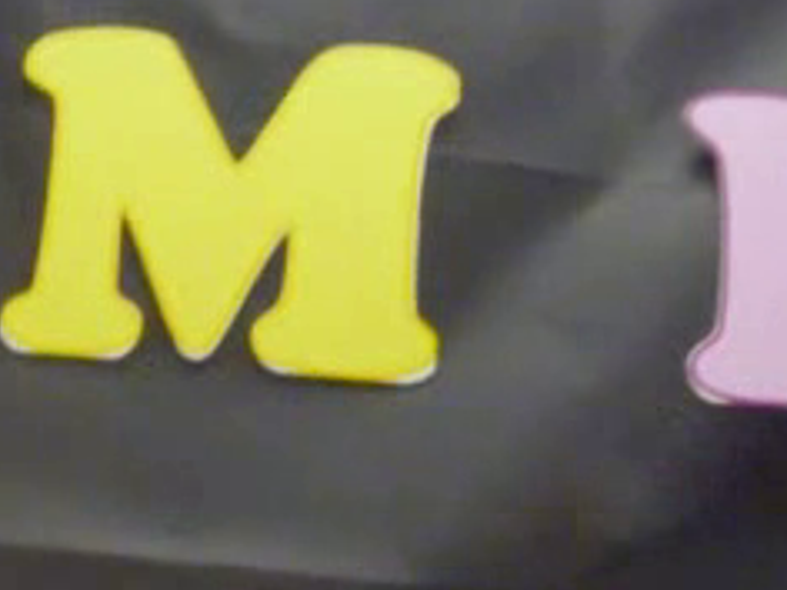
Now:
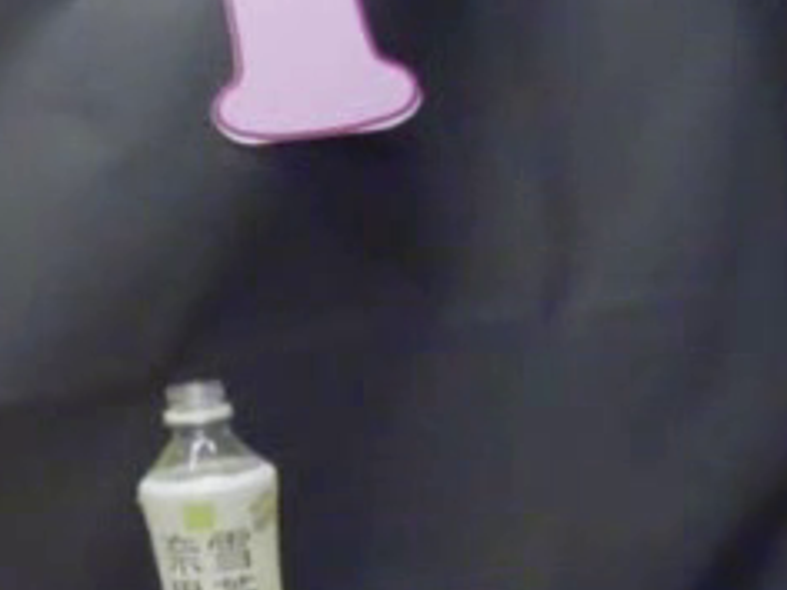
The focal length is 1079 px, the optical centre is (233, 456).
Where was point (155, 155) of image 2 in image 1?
[623, 387]
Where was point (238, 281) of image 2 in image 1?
[660, 518]
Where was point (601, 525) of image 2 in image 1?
out of view
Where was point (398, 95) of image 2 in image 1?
out of view
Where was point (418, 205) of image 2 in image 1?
out of view
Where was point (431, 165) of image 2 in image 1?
out of view
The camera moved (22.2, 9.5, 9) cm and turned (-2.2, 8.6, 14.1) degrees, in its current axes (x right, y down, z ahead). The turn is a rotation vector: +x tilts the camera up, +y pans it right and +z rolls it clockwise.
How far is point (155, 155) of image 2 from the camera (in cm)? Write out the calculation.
Match in image 1: (623, 387)
Lens distortion: too large to triangulate
Depth ~ 77.4 cm
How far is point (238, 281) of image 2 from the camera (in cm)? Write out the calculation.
Match in image 1: (660, 518)
Lens distortion: too large to triangulate
Depth ~ 79.5 cm
